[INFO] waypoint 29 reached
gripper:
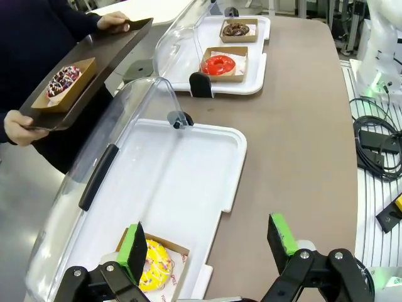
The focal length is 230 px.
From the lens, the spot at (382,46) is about 51.9 centimeters away.
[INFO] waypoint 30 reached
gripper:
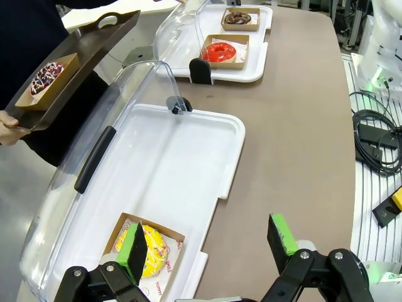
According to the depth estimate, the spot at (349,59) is 75.4 centimeters from the camera.
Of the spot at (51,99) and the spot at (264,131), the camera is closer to the spot at (51,99).
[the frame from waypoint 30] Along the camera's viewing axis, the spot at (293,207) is 38.2 centimeters out.
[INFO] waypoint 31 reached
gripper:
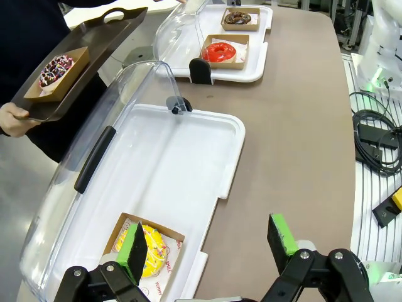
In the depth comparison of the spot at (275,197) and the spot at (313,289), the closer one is the spot at (313,289).
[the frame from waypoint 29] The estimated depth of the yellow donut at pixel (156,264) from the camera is 34.2 centimeters.
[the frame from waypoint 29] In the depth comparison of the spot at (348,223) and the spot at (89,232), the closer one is the spot at (348,223).
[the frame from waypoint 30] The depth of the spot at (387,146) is 53.0 centimeters.
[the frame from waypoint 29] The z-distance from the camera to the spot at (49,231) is 43.3 centimeters.
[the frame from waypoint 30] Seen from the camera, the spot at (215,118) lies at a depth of 47.9 centimeters.
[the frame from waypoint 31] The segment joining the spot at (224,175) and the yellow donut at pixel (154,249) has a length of 18.0 centimeters.
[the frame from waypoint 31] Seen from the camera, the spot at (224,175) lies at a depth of 40.9 centimeters.
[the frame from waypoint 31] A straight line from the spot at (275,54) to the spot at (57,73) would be 56.7 centimeters long.
